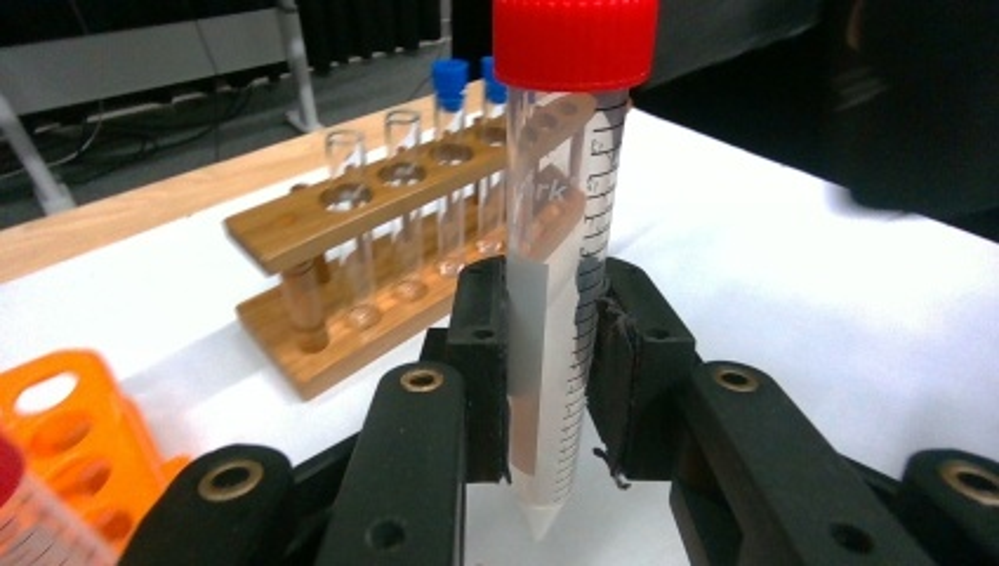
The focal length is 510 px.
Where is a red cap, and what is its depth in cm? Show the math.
Location: (571, 43)
Edge pixels: (493, 45), (653, 45)
Apparent size = 653 - 493 = 160 px
Real size ≈ 1.9 cm
Distance = focal length × real size / apparent size = 510 × 1.9 / 160 = 6.1 cm
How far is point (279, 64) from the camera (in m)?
2.077
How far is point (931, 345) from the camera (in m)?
0.290
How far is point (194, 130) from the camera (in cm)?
177.6
